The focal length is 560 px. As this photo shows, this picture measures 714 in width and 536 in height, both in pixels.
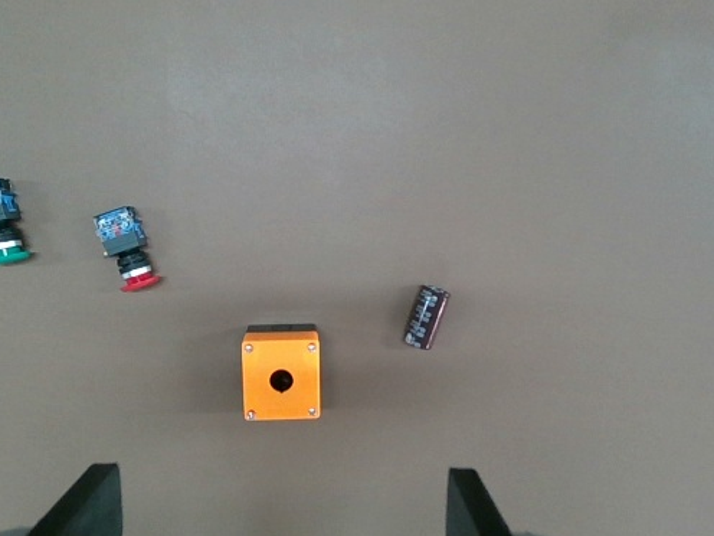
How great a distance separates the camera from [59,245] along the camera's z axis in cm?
53.5

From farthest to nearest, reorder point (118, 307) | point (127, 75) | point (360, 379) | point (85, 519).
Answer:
point (360, 379) > point (118, 307) > point (127, 75) > point (85, 519)

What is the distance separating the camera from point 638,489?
0.652m

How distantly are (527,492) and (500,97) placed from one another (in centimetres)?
43.4

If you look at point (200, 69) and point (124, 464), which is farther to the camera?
point (124, 464)

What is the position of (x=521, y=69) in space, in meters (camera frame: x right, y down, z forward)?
(0.162, -0.195, 0.560)

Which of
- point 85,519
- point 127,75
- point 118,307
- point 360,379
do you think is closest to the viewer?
point 85,519

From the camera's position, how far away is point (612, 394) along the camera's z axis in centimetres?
62.9

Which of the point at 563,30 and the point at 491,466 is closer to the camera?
the point at 563,30

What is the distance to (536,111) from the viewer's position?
0.568 metres

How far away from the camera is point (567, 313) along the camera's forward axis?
0.607 m

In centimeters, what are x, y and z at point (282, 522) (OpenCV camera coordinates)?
(-8.3, 28.4, 61.1)

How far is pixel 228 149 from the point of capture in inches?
21.24

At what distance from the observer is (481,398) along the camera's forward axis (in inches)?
24.12

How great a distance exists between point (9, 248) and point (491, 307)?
0.481 m

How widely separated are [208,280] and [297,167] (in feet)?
0.474

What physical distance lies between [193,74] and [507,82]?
1.003 feet

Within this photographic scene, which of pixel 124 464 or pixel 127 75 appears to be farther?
pixel 124 464

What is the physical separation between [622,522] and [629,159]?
16.35 inches

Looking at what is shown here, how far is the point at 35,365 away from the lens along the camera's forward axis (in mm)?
551

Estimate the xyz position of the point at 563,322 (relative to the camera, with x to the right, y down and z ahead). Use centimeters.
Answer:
(22.1, 5.8, 60.8)

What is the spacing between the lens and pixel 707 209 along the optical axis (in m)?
0.606

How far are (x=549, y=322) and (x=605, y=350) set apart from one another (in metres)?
0.074
